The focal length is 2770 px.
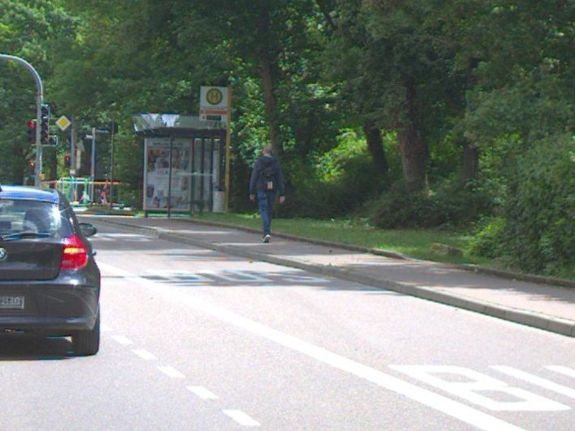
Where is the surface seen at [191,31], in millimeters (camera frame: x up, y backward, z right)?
(4681, -71098, -2468)

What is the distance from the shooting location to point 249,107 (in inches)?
2852

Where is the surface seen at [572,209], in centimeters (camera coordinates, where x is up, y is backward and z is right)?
(9, -3634, 371)

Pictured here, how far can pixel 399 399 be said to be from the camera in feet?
63.1

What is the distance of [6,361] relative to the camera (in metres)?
22.6

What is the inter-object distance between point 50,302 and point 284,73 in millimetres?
48958

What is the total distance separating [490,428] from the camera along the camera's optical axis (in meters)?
17.1

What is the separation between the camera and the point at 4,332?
21922 mm

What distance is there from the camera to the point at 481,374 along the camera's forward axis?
21689 millimetres

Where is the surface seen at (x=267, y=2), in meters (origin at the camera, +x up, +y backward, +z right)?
(5.33, -70.02, -0.51)

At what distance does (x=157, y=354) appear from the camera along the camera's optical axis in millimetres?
23732

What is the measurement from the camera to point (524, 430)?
1708cm

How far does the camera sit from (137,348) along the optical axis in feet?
79.9
